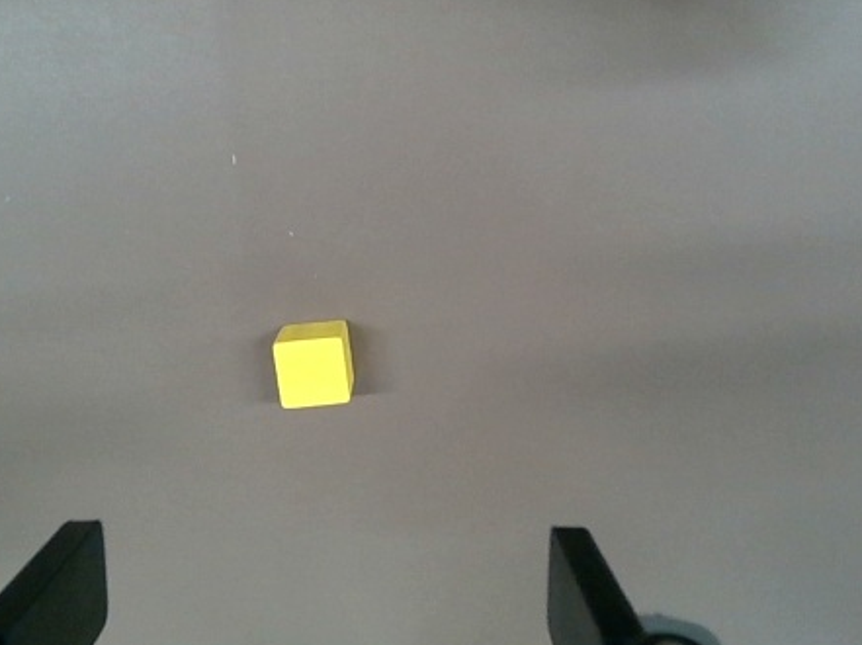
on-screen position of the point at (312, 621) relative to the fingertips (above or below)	below
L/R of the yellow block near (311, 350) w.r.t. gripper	left
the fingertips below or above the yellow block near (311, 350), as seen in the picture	below
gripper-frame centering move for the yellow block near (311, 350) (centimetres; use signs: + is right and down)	-3.6, 3.8
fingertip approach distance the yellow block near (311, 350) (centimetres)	36.2
